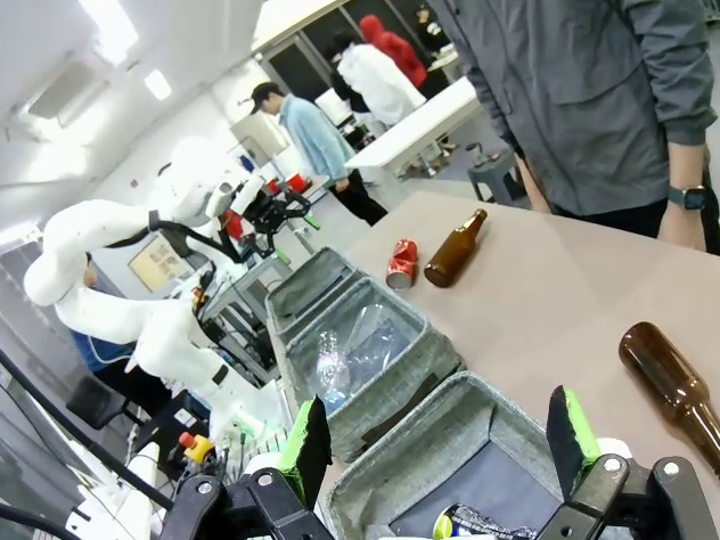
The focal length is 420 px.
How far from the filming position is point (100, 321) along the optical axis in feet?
2.777

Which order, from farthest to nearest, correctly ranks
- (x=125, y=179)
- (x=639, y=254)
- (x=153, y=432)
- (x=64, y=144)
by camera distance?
(x=125, y=179), (x=64, y=144), (x=153, y=432), (x=639, y=254)

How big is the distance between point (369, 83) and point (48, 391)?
4198 mm

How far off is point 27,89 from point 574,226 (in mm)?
3112

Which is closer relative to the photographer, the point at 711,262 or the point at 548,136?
the point at 711,262

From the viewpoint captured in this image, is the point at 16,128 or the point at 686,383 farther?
the point at 16,128

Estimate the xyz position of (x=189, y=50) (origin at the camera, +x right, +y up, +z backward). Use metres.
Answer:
(-1.811, 2.365, -3.782)

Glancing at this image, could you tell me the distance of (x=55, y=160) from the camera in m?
3.218

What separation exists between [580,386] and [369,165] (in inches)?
68.49

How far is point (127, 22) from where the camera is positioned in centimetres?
231.6

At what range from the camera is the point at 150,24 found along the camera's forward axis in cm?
267.1

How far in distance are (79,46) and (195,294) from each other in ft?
6.443

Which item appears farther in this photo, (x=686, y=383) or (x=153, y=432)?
(x=153, y=432)

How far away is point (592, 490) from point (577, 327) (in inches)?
17.86

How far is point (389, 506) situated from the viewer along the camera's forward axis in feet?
1.389

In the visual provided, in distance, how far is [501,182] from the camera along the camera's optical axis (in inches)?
83.88

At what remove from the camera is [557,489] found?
1.060ft

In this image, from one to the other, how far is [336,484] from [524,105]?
23.25 inches

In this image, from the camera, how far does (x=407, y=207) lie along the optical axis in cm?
115.6

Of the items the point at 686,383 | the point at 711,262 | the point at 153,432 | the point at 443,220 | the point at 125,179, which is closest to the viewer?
the point at 686,383

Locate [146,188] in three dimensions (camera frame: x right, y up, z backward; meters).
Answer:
(-3.076, 1.197, -5.400)

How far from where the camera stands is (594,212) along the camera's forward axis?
0.599 metres

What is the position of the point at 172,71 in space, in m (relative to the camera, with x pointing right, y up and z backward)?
(-2.048, 2.205, -3.908)
